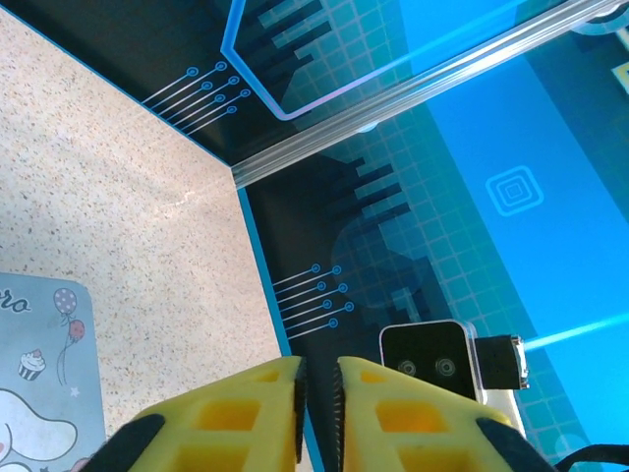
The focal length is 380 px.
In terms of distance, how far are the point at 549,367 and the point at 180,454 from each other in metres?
0.679

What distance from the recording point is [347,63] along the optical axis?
65.2 centimetres

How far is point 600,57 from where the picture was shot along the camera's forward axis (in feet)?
2.144

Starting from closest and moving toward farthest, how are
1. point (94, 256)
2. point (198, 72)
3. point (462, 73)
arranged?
point (94, 256) < point (198, 72) < point (462, 73)

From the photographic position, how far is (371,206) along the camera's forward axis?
745 mm

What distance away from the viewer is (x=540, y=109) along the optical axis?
26.48 inches

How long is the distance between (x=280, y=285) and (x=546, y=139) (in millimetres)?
555

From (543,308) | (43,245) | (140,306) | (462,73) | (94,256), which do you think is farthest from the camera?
(462,73)

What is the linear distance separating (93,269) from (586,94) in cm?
78.7

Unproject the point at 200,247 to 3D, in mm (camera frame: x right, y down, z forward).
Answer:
(-168, 17, 562)

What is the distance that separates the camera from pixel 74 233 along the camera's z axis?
0.361 m

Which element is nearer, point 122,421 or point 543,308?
point 122,421

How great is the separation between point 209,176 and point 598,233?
2.144ft

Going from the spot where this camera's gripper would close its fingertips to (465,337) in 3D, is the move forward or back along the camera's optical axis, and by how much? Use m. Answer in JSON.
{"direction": "forward", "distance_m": 0.081}

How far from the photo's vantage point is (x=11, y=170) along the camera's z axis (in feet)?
1.066

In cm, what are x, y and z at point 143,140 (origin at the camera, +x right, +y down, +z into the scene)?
(-23.9, -13.3, 53.3)

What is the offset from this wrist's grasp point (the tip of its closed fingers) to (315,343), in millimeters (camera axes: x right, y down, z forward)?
(2, 169, 628)

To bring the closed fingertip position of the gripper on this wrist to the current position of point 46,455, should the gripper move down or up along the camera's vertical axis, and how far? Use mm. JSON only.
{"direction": "down", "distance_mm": 80}

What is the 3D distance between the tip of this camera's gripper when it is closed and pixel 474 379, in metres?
0.107

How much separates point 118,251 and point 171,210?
13.3 centimetres

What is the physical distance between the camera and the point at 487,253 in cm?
65.6

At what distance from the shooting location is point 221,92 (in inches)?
24.54

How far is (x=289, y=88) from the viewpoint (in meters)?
0.664

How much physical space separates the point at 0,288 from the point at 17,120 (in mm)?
224

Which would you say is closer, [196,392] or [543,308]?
[196,392]

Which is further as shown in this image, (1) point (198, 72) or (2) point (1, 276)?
(1) point (198, 72)

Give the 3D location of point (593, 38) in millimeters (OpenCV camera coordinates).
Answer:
(487, -343, 662)
